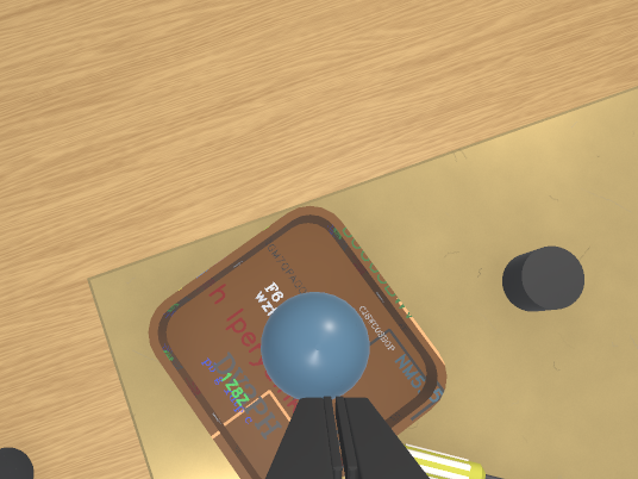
what is distance of the screwdriver near (467,472) to the camera
Measure in mm. A rough figure will do. Answer: 357 millimeters
For my depth test, please say which of the spot at pixel (614,431) and the ball near (314,346) is the farther object. Answer: the spot at pixel (614,431)
Work out how far the cap near (543,279) is from the camera's viewpoint. Measure in mm. A rough figure will do. Answer: 358 millimeters
In this picture, how far from the camera is the spot at pixel (313,144), in mm? A rough figure will do. Answer: 1156 millimeters
At what distance from the camera does the spot at pixel (73,97) appear, in mm? A rough figure will do. Answer: 1143 millimeters
Along the viewing direction, how far away is the tray near (235,316), in mm? A rough figure will do. Answer: 373 millimeters
